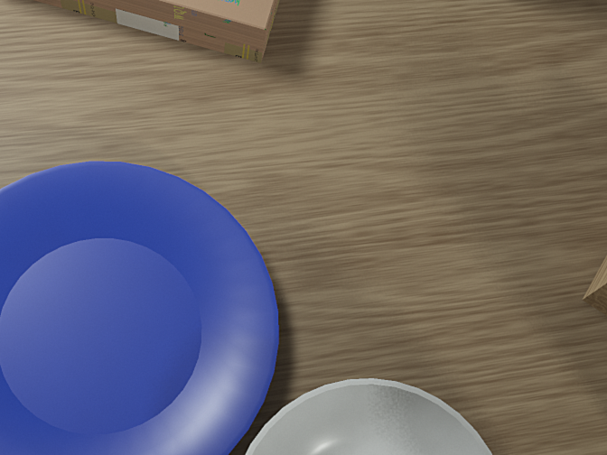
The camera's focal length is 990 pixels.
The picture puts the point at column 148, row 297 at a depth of 536 millimeters.
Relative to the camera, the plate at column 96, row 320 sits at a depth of 529 millimeters.
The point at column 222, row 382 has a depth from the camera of 519 millimeters.
